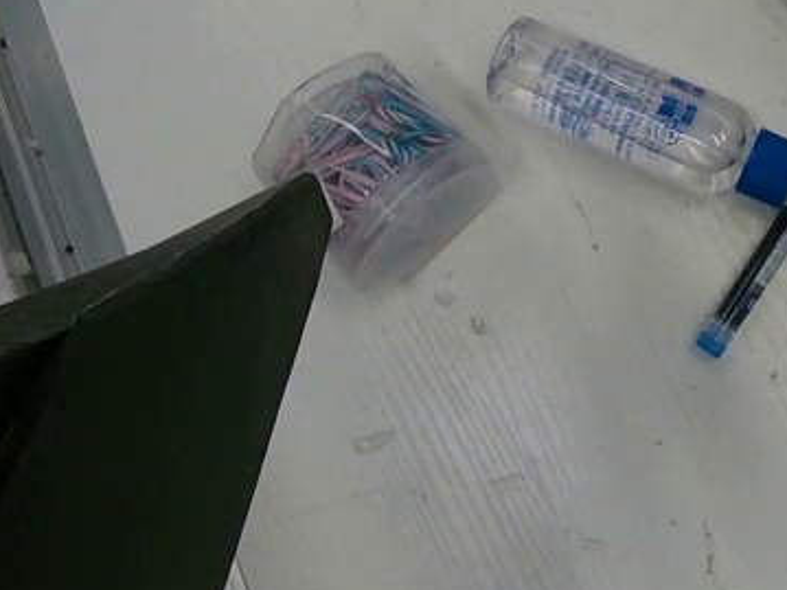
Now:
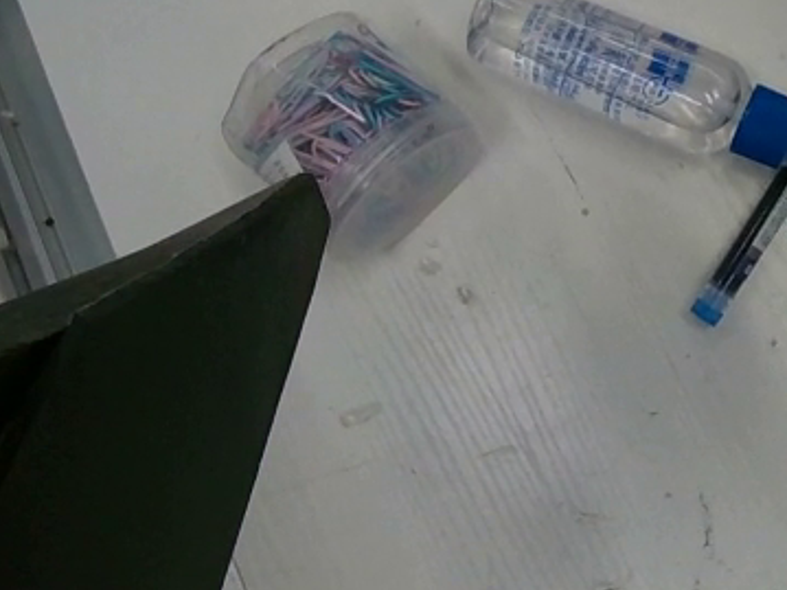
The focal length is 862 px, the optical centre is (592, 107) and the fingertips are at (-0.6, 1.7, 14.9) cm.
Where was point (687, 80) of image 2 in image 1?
[695, 122]
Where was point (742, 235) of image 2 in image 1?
[745, 272]
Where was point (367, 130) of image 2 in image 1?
[393, 165]
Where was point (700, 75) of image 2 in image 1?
[707, 118]
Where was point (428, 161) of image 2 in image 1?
[449, 196]
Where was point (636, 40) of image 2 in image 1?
[648, 84]
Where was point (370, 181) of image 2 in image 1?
[396, 214]
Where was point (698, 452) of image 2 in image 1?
[701, 481]
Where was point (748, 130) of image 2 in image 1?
[753, 171]
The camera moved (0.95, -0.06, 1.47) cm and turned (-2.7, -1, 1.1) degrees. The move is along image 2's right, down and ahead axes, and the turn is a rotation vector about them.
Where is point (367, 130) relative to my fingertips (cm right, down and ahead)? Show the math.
In image 1: (393, 165)
Lens distortion: small
With the camera's turn undone = (393, 165) rotated by (2.7, 1, -1.1) degrees = (410, 128)
Disparity in x = 410 - 367 = 43 px
Pixels from centre = 410 - 592 = -182 px
Depth = (focal length × move right - pixels from centre × move ahead) / disparity = (862 × 0.95 - (-182) × 1.47) / 43 = (818.9 - (-267.54)) / 43 = 1086.44 / 43 = 25.3 cm
Right of the camera = (x - centre x) × depth / focal length = (367 - 592) × 25.3 / 862 = -6.6 cm
Down from the camera = (y - centre y) × depth / focal length = (130 - 107) × 25.3 / 862 = 0.7 cm
Offset = (right, down, depth) - fingertips = (-6.6, 0.7, 25.3) - (-0.6, 1.7, 14.9) = (-6.0, -1.0, 10.4) cm
Is that point where the fingertips would close? no
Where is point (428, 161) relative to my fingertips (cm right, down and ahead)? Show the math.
In image 1: (449, 196)
Lens distortion: small
With the camera's turn undone = (449, 196) rotated by (2.7, 1, -1.1) degrees = (466, 157)
Disparity in x = 466 - 428 = 38 px
Pixels from centre = 466 - 592 = -126 px
Depth = (focal length × move right - pixels from centre × move ahead) / disparity = (862 × 0.95 - (-126) × 1.47) / 38 = (818.9 - (-185.22)) / 38 = 1004.12 / 38 = 26.4 cm
Right of the camera = (x - centre x) × depth / focal length = (428 - 592) × 26.4 / 862 = -5.0 cm
Down from the camera = (y - centre y) × depth / focal length = (161 - 107) × 26.4 / 862 = 1.7 cm
Offset = (right, down, depth) - fingertips = (-5.0, 1.7, 26.4) - (-0.6, 1.7, 14.9) = (-4.4, 0.0, 11.5) cm
Is that point where the fingertips would close? no
